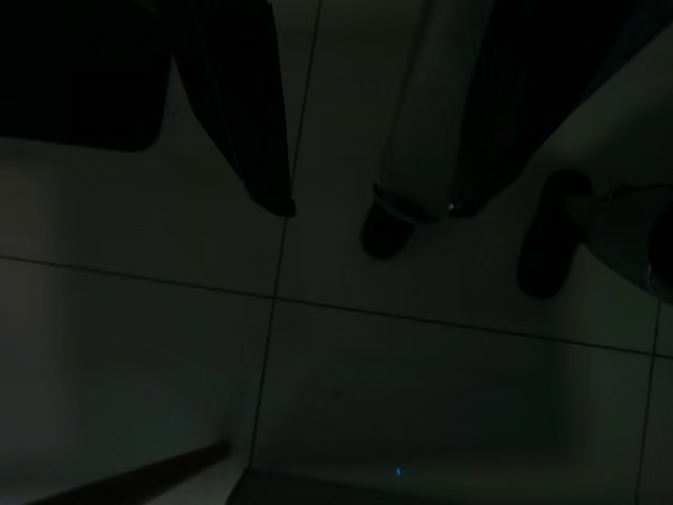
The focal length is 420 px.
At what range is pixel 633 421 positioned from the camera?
2.028 feet

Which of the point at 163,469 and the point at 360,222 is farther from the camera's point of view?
the point at 360,222

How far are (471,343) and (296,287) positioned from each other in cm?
28.1

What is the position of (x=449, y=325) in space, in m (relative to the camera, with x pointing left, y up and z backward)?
(-0.171, -0.100, -0.633)

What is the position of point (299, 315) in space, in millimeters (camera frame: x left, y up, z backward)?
(59, -86, -650)

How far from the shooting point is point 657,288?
32.7 centimetres

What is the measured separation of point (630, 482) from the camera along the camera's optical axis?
619 mm

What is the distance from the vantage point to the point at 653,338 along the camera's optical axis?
0.616 metres

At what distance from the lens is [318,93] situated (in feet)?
2.123

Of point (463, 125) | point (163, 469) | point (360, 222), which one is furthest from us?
point (360, 222)

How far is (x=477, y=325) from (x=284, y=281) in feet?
0.996

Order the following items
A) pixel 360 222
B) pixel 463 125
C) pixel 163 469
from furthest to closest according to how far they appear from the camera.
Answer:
pixel 360 222, pixel 163 469, pixel 463 125

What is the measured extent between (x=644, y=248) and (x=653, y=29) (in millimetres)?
342

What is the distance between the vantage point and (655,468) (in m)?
0.617

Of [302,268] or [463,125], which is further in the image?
[302,268]

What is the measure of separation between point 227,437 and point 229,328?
17.1 cm

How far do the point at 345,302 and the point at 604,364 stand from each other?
39.9cm

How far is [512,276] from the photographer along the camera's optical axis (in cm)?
62.6

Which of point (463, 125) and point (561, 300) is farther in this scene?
point (561, 300)

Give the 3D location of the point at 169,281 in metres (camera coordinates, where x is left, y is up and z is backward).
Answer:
(0.268, -0.035, -0.668)

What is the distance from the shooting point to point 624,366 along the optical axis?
2.029ft

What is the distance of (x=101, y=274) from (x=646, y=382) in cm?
87.2

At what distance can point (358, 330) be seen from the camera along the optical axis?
643mm
